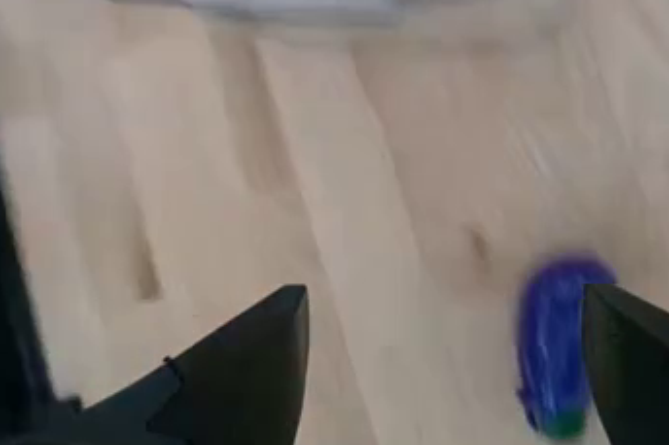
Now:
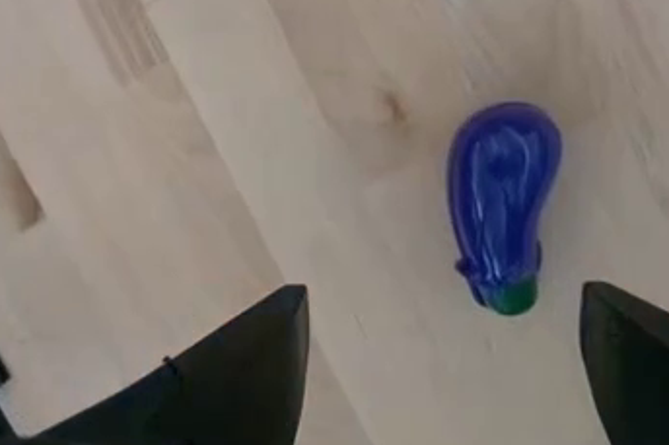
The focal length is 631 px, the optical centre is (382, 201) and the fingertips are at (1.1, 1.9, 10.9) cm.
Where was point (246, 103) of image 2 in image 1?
[354, 227]
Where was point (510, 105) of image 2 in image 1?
[580, 258]
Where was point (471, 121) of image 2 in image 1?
[545, 266]
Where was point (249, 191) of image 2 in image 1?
[342, 298]
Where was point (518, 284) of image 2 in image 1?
[569, 414]
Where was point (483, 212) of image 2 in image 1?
[546, 346]
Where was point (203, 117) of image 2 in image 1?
[315, 233]
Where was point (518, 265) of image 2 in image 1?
[571, 397]
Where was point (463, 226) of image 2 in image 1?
[527, 356]
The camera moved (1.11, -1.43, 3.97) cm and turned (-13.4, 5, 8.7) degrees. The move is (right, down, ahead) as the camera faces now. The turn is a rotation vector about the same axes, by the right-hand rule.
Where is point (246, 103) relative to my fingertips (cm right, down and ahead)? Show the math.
Same point in image 1: (354, 227)
Lens distortion: small
Corrected for the turn = (354, 227) rotated by (13.4, -5, -8.7) degrees = (290, 86)
Shift in x = 290 − 246 = 44 px
Pixels from centre = 290 − 382 = -92 px
Depth = (focal length × move right − pixels from centre × move ahead) / shift = (631 × 1.11 − (-92) × 3.97) / 44 = (700.41 − (-365.24)) / 44 = 1065.65 / 44 = 24.2 cm
Right of the camera = (x − centre x) × depth / focal length = (246 − 382) × 24.2 / 631 = -5.2 cm
Down from the camera = (y − centre y) × depth / focal length = (103 − 201) × 24.2 / 631 = -3.8 cm
From the fingertips = (right, down, depth) − fingertips = (-5.2, -3.8, 24.2) − (1.1, 1.9, 10.9) = (-6.3, -5.7, 13.3) cm
Between the fingers? no
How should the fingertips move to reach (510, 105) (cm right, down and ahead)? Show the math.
Same point in image 1: (580, 258)
Lens distortion: small
Corrected for the turn = (580, 258) rotated by (13.4, -5, -8.7) degrees = (518, 84)
Shift in y = 84 − 105 = -21 px
Pixels from centre = 84 − 201 = -117 px
Depth = (focal length × move down − pixels from centre × move ahead) / shift = (631 × (-1.43) − (-117) × 3.97) / (-21) = (-902.33 − (-464.49)) / (-21) = -437.84 / (-21) = 20.8 cm
Right of the camera = (x − centre x) × depth / focal length = (510 − 382) × 20.8 / 631 = 4.2 cm
Down from the camera = (y − centre y) × depth / focal length = (105 − 201) × 20.8 / 631 = -3.2 cm
From the fingertips = (right, down, depth) − fingertips = (4.2, -3.2, 20.8) − (1.1, 1.9, 10.9) = (3.1, -5.1, 9.9) cm
Between the fingers? no
